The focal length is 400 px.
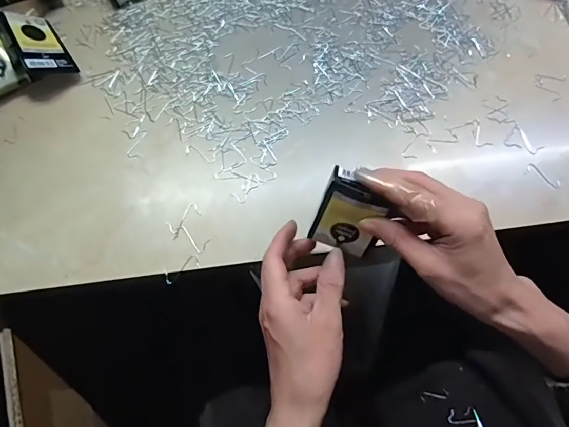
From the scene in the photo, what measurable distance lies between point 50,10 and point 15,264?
343 millimetres

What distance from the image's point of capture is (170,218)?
15.96 inches

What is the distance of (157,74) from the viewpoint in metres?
0.467

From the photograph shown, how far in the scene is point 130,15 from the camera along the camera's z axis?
49.7 cm

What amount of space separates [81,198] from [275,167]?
0.203 metres

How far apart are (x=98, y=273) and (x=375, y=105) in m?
0.337

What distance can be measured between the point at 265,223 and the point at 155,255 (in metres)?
0.109

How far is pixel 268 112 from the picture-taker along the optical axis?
17.65 inches

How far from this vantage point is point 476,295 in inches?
11.42

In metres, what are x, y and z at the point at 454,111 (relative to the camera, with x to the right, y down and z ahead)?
(0.191, -0.117, 0.446)

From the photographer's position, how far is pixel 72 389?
0.492 m

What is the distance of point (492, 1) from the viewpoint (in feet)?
1.646

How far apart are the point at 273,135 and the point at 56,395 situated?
0.365 meters

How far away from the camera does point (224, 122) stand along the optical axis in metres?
0.444

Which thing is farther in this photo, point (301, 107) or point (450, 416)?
point (450, 416)

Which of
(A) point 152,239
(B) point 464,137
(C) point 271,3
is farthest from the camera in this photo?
(C) point 271,3

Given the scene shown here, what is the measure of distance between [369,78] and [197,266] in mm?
287

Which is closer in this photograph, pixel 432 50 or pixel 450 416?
pixel 432 50

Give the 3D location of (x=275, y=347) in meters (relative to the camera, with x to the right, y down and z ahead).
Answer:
(-0.007, 0.096, 0.312)

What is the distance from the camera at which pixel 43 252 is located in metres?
0.394

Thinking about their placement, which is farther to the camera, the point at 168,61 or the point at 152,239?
the point at 168,61

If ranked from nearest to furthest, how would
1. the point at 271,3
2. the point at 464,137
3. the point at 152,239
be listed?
1. the point at 152,239
2. the point at 464,137
3. the point at 271,3

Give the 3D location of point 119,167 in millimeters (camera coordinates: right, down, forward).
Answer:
(-177, -51, 426)
